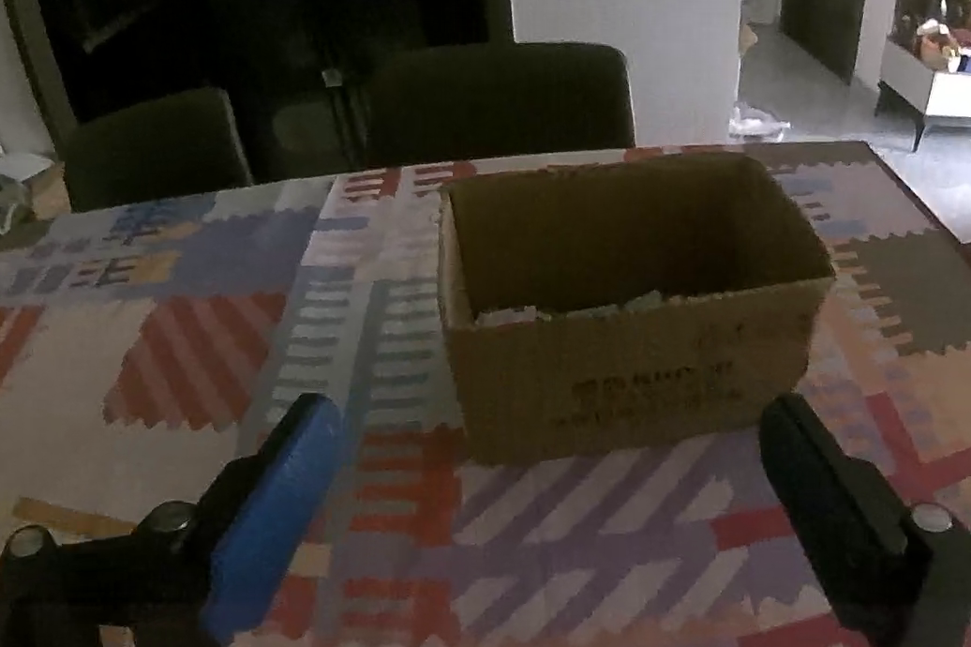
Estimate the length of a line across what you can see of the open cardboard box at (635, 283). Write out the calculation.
Real size ≈ 20.4 cm
Edges: (621, 162), (655, 444)
Size in pixels = √((655 - 621)² + (444 - 162)²) = 284 px
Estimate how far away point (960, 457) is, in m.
0.348
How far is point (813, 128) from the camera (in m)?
2.291
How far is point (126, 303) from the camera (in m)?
0.542
